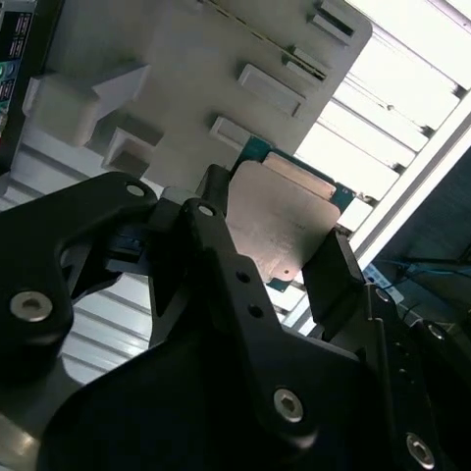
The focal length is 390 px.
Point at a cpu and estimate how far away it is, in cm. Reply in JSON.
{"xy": [283, 218], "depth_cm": 14.3}
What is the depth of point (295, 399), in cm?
6.3
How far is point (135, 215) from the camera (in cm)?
10.0
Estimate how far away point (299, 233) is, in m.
0.146
